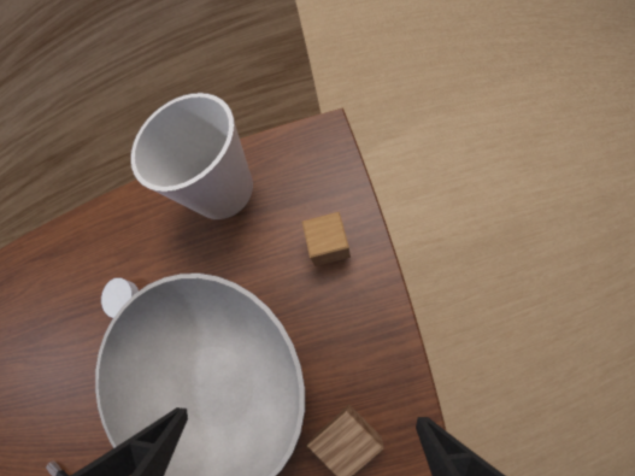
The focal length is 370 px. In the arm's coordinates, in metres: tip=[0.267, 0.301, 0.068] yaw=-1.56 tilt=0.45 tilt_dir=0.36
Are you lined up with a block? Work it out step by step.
Block: at (346, 444)
Spot straight below the gripper: (337, 385)
Offset right in the image ≈ 0.010 m
Offset up in the image ≈ -0.035 m
Image right, in the arm's axes = (cos(yaw), sin(yaw)) = (cos(-1.56), sin(-1.56)) = (0.011, -1.000)
Image up, in the arm's axes = (-sin(yaw), cos(yaw)) = (1.000, 0.011)
Move = offset right * image right + offset up * image up = 0.010 * (0.011, -1.000) + (-0.035) * (1.000, 0.011) = (-0.035, -0.010) m
New position = tip + move = (0.267, 0.301) + (-0.035, -0.010) = (0.232, 0.291) m
Length of the move = sqrt((-0.035)^2 + (-0.010)^2) = 0.036 m
Lined up (within 0.02 m)? 0.036 >= 0.02, so no
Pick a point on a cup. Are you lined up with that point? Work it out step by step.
Cup: at (189, 151)
Spot straight below the gripper: (337, 385)
Offset right in the image ≈ -0.122 m
Offset up in the image ≈ 0.181 m
Image right, in the arm's axes = (cos(yaw), sin(yaw)) = (cos(-1.56), sin(-1.56)) = (0.011, -1.000)
Image up, in the arm's axes = (-sin(yaw), cos(yaw)) = (1.000, 0.011)
Move = offset right * image right + offset up * image up = -0.122 * (0.011, -1.000) + 0.181 * (1.000, 0.011) = (0.180, 0.124) m
New position = tip + move = (0.267, 0.301) + (0.180, 0.124) = (0.447, 0.425) m
Length of the move = sqrt(0.180^2 + 0.124^2) = 0.219 m
Lined up (within 0.02 m)? 0.219 >= 0.02, so no
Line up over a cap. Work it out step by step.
Cap: at (117, 295)
Spot straight below the gripper: (337, 385)
Offset right in the image ≈ -0.189 m
Offset up in the image ≈ 0.061 m
Image right, in the arm's axes = (cos(yaw), sin(yaw)) = (cos(-1.56), sin(-1.56)) = (0.011, -1.000)
Image up, in the arm's axes = (-sin(yaw), cos(yaw)) = (1.000, 0.011)
Move = offset right * image right + offset up * image up = -0.189 * (0.011, -1.000) + 0.061 * (1.000, 0.011) = (0.059, 0.190) m
New position = tip + move = (0.267, 0.301) + (0.059, 0.190) = (0.326, 0.491) m
Length of the move = sqrt(0.059^2 + 0.190^2) = 0.199 m
Lined up before the move (within 0.02 m)? 0.199 >= 0.02, so no
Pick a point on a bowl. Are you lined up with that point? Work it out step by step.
Bowl: at (207, 375)
Spot straight below the gripper: (337, 385)
Offset right in the image ≈ -0.100 m
Offset up in the image ≈ 0.002 m
Image right, in the arm's axes = (cos(yaw), sin(yaw)) = (cos(-1.56), sin(-1.56)) = (0.011, -1.000)
Image up, in the arm's axes = (-sin(yaw), cos(yaw)) = (1.000, 0.011)
Move = offset right * image right + offset up * image up = -0.100 * (0.011, -1.000) + 0.002 * (1.000, 0.011) = (0.001, 0.100) m
New position = tip + move = (0.267, 0.301) + (0.001, 0.100) = (0.268, 0.401) m
Length of the move = sqrt(0.001^2 + 0.100^2) = 0.100 m
Lined up (within 0.02 m)? 0.100 >= 0.02, so no
